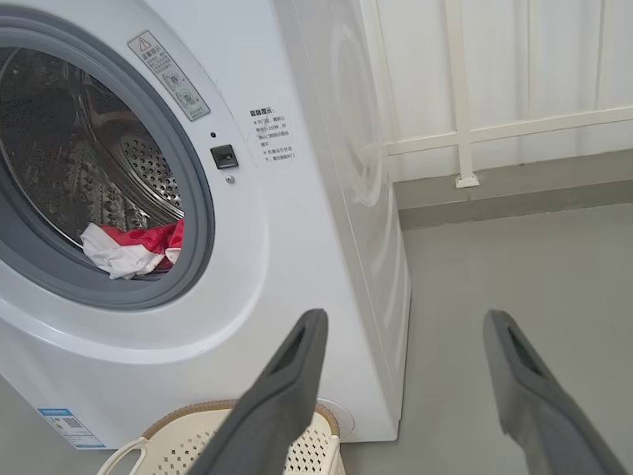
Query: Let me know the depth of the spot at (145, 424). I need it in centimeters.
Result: The camera is 67.2 cm from the spot at (145, 424).
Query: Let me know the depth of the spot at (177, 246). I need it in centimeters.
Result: The camera is 56.0 cm from the spot at (177, 246).
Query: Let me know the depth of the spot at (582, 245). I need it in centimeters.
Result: The camera is 92.9 cm from the spot at (582, 245).
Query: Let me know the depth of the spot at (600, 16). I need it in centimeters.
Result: The camera is 105.0 cm from the spot at (600, 16).
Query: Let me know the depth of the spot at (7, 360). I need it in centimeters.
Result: The camera is 66.3 cm from the spot at (7, 360).
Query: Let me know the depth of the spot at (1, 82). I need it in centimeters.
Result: The camera is 55.1 cm from the spot at (1, 82).
